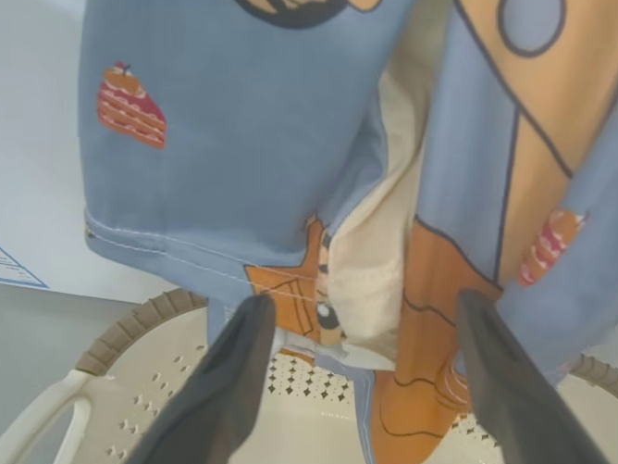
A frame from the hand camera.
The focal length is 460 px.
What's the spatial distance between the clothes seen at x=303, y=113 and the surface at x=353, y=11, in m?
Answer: around 0.024 m
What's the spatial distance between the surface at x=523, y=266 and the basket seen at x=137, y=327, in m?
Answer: around 0.175 m
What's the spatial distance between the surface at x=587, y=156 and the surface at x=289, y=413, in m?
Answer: around 0.294 m
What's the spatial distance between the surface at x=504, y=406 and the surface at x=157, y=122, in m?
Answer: around 0.094 m
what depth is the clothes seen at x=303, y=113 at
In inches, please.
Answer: around 3.7 in
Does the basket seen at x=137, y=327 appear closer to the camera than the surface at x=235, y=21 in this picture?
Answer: nope
